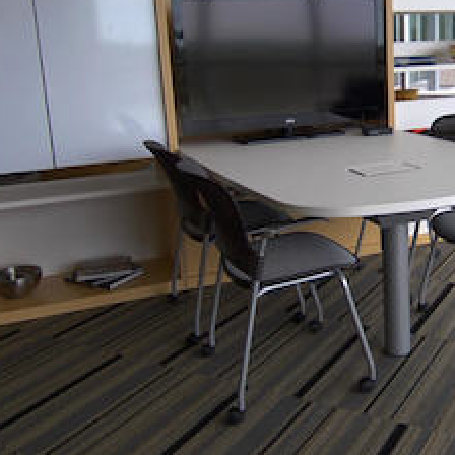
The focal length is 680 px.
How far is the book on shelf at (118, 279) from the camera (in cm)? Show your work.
Edge pixels: (93, 286), (143, 270)
Real size ≈ 26.9 cm
Size in pixels = √((143 − 93)² + (286 − 270)²) = 52 px
Depth = focal length × real size ÷ size in pixels = 680 × 26.9 ÷ 52 = 351.8 cm
